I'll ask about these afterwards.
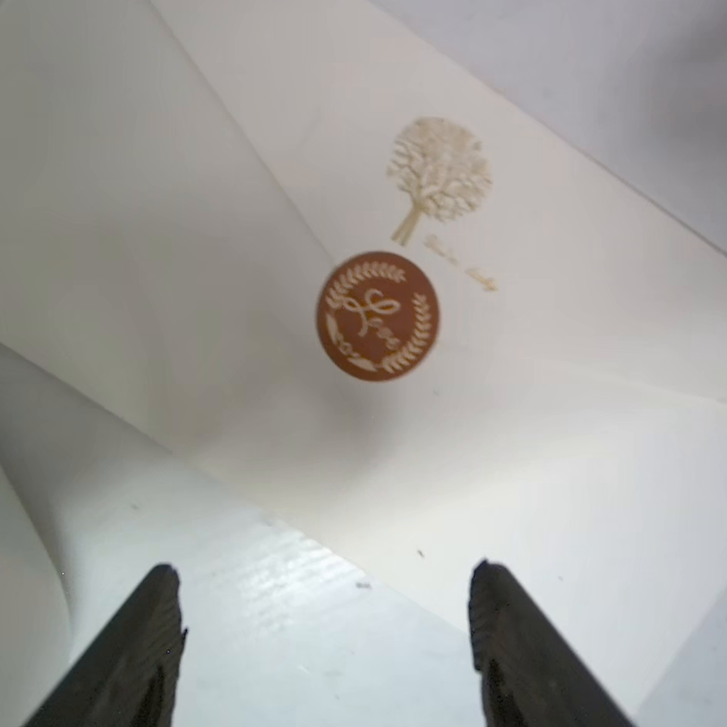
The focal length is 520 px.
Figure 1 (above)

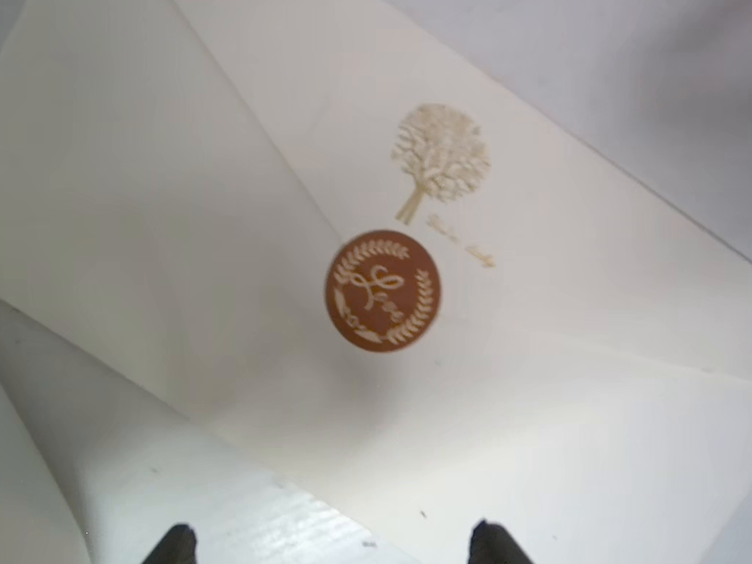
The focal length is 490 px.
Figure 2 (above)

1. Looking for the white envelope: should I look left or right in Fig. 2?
left
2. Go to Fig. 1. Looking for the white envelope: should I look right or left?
left
